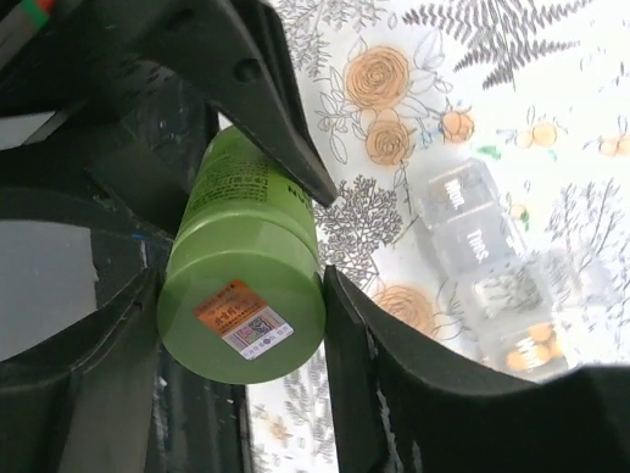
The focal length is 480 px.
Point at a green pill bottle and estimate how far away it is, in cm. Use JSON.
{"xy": [240, 304], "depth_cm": 13.2}
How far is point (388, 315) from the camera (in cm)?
10.5
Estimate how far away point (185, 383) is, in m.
0.351
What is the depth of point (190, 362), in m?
0.143
